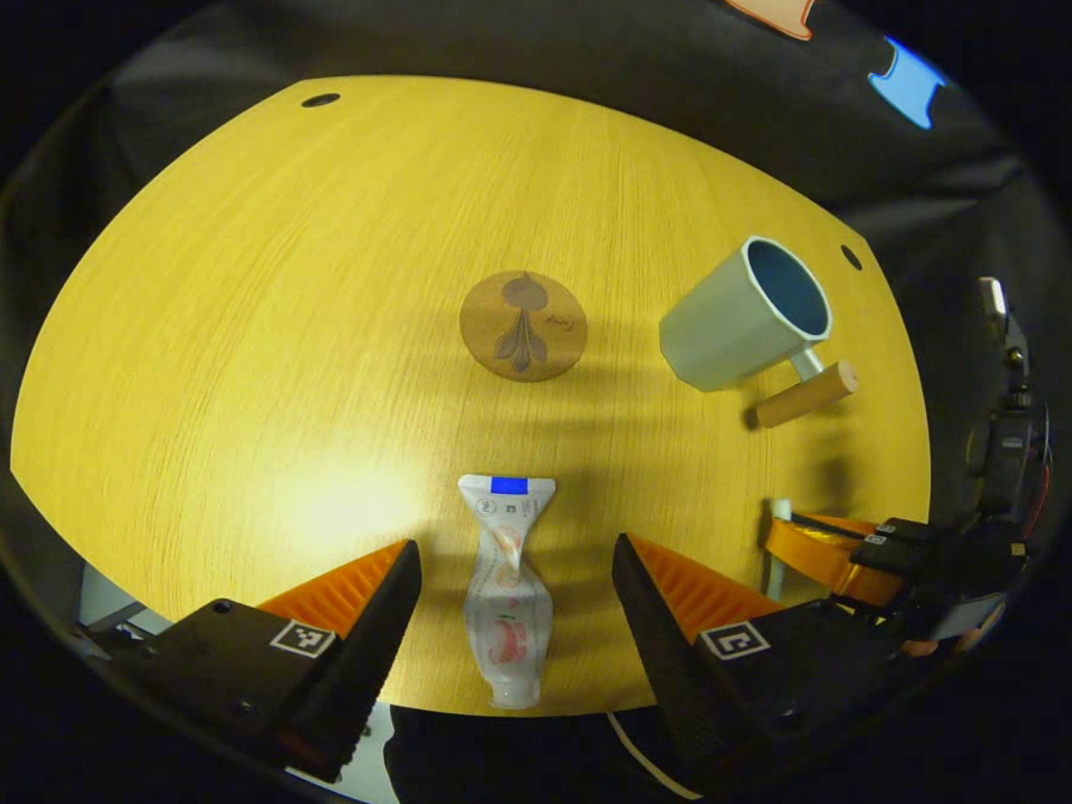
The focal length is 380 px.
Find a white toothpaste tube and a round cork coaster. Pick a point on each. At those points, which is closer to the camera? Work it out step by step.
White toothpaste tube: at (509, 607), depth ~ 15.5 cm
Round cork coaster: at (519, 314), depth ~ 23.8 cm
Compare the depths: 15.5 < 23.8
Closer to the camera: white toothpaste tube
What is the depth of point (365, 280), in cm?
22.6
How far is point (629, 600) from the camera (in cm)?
12.0
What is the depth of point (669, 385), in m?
0.246
